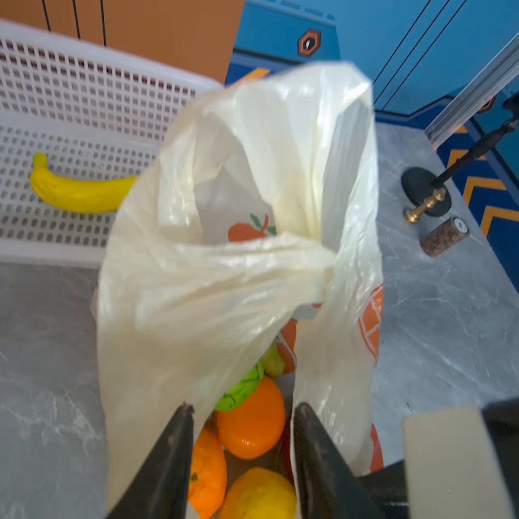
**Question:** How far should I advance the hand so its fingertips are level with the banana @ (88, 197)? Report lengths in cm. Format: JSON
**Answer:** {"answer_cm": 27}

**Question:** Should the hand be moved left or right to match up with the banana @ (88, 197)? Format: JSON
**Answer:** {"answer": "left"}

